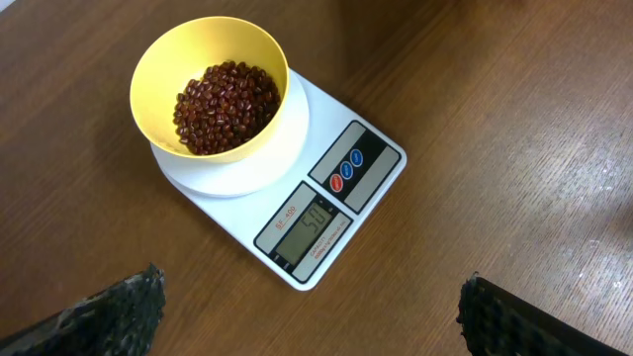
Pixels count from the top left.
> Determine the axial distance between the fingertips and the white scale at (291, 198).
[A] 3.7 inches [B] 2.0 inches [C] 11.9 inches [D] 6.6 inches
D
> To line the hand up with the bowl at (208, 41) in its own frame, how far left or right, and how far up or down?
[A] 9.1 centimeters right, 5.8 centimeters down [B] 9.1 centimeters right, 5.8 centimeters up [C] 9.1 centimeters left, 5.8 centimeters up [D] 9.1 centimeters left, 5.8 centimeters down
C
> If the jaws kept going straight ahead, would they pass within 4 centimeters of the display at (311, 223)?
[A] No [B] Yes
A
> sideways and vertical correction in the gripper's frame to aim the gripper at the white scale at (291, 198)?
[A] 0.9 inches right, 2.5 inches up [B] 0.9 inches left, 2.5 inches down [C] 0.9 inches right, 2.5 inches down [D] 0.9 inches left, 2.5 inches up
B
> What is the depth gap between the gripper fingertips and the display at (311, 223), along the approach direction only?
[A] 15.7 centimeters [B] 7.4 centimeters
A
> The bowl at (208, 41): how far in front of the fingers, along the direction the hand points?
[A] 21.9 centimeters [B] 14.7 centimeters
A
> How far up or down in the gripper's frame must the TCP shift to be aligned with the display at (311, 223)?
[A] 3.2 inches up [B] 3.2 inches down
B
